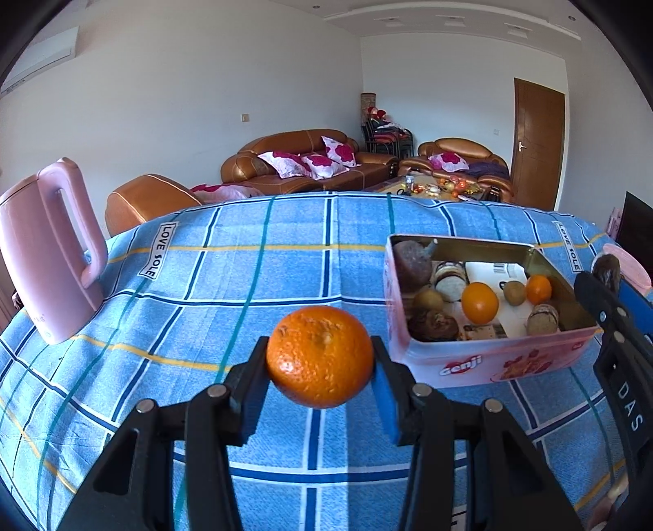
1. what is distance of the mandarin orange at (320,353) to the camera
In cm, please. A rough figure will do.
~9cm
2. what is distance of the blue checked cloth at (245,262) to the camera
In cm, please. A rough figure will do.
~29cm
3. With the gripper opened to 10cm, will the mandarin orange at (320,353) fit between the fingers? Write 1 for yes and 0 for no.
1
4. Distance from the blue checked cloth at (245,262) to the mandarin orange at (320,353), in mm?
~219mm
